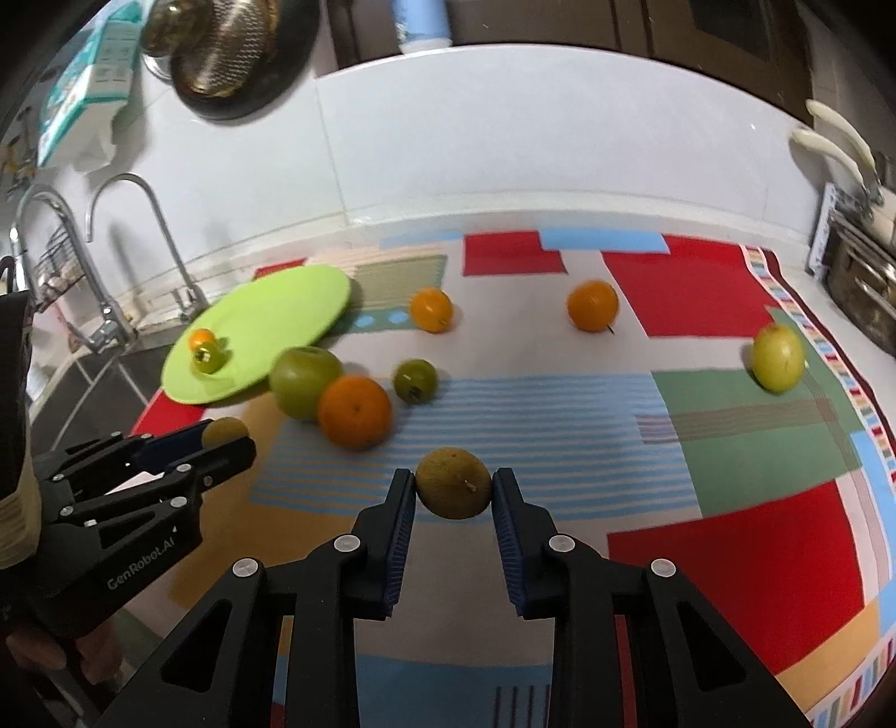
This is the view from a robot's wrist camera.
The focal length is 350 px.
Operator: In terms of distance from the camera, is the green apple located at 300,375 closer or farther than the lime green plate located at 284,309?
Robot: Closer.
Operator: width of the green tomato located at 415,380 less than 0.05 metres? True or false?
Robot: True.
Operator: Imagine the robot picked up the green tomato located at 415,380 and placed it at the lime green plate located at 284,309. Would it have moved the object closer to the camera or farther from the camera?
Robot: Farther.
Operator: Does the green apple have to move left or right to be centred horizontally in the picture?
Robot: Right.
